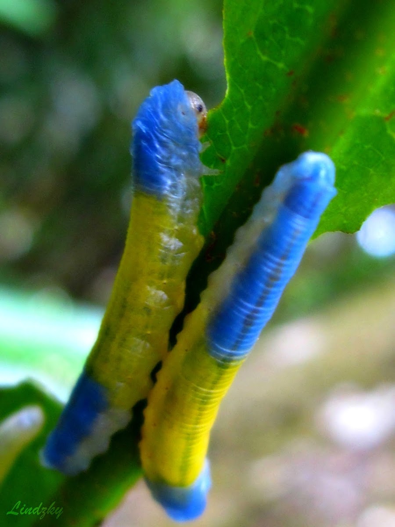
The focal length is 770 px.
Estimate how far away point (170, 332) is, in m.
0.040
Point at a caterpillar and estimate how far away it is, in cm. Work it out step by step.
Pixel: (141, 277)
Edges: (86, 467), (191, 93)
Size in pixels = √((191 - 86)² + (467 - 93)²) = 388 px
True size ≈ 2.0 cm
Distance = focal length × true size / size in pixels = 770 × 2.0 / 388 = 4.0 cm
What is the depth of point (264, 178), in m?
0.035
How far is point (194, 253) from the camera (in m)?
0.038
